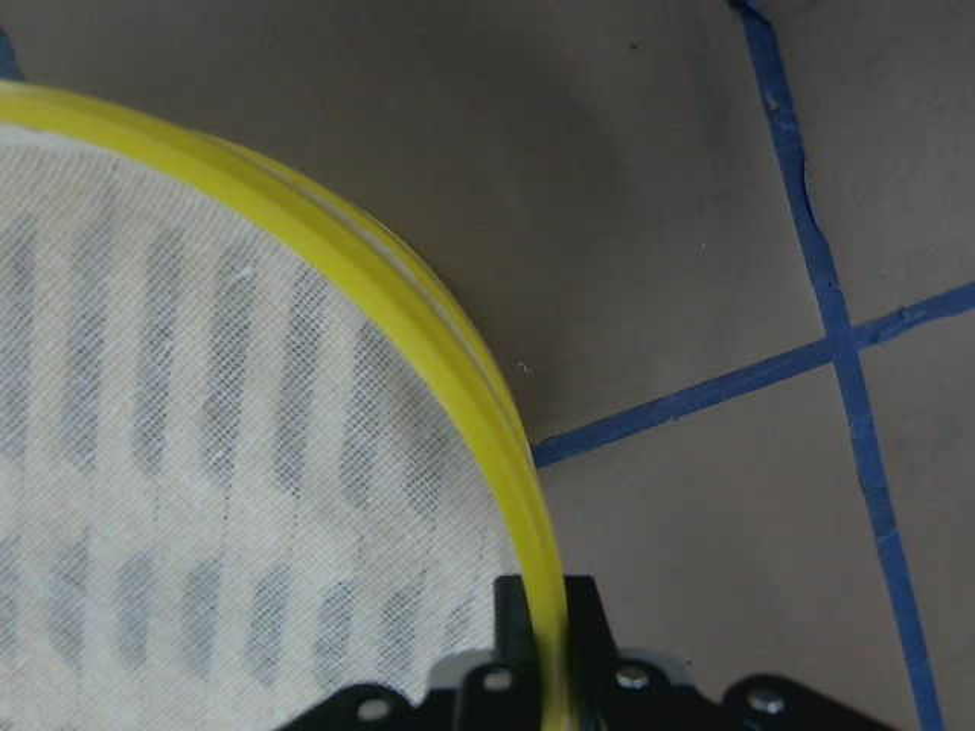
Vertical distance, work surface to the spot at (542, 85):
0.0 cm
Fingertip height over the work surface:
11.3 cm
